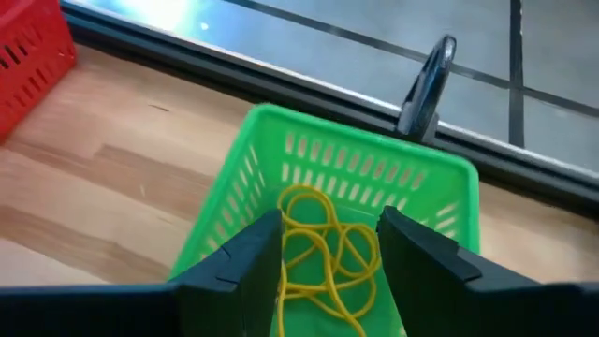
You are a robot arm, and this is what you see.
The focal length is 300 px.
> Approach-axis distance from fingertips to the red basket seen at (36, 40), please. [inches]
Roughly 4.1 inches.
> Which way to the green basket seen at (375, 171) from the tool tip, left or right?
I'd say right.
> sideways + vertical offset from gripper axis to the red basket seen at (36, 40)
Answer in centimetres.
The in-plane displacement from the gripper axis to the red basket seen at (36, 40) amounts to 17.6 centimetres to the left and 6.4 centimetres up.
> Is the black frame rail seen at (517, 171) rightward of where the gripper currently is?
Yes.
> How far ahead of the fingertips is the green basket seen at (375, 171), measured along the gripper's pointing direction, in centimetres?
The green basket seen at (375, 171) is 5.7 centimetres ahead.
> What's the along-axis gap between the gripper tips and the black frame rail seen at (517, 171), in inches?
It's 3.4 inches.
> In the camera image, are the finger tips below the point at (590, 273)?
No.
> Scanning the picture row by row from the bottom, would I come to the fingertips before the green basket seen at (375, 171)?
Yes.
